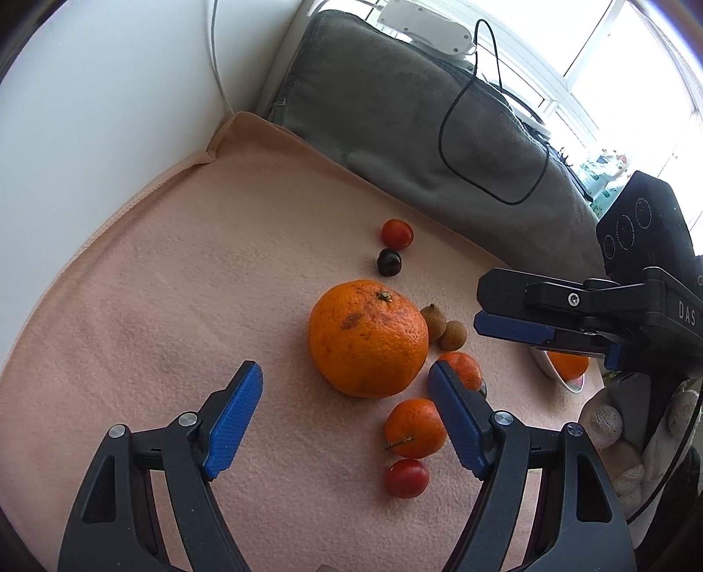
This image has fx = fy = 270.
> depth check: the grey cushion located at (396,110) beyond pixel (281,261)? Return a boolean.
True
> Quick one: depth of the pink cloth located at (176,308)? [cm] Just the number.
13.5
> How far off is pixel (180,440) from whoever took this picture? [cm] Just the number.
5.9
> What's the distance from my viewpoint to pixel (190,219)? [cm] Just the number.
17.8
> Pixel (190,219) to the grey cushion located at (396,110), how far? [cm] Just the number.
24.6
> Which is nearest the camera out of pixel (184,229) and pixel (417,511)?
pixel (417,511)
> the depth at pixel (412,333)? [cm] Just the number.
13.9
